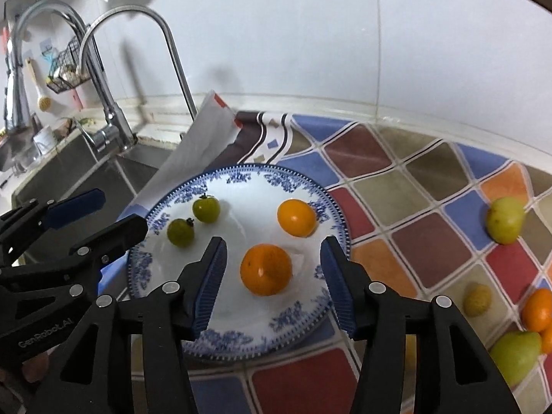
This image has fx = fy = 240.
Looking at this photo, is the small orange at x=266, y=265 or the smaller green tomato at x=207, y=207 farther from where the picture was taken? smaller green tomato
Teleop here, how wide is the smaller green tomato at x=207, y=207 so I can set the jaws? Give it in centimeters. A rough figure will do. Leave out the unit. 3
